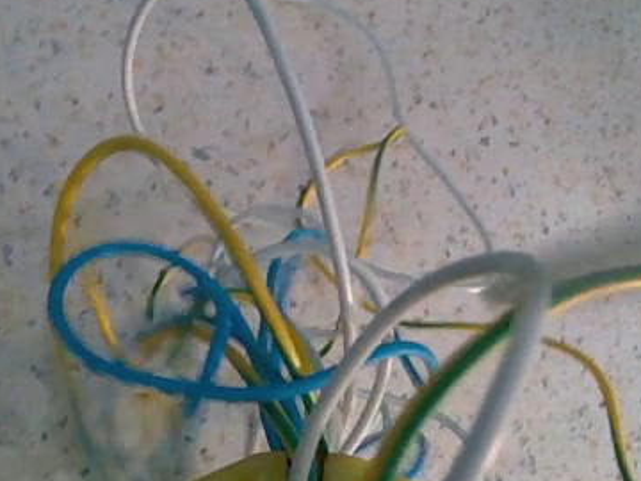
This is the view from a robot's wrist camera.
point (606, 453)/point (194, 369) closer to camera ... point (194, 369)
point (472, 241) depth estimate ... 210 mm
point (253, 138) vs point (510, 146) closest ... point (253, 138)
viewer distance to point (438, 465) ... 180 mm
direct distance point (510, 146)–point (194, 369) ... 131 mm
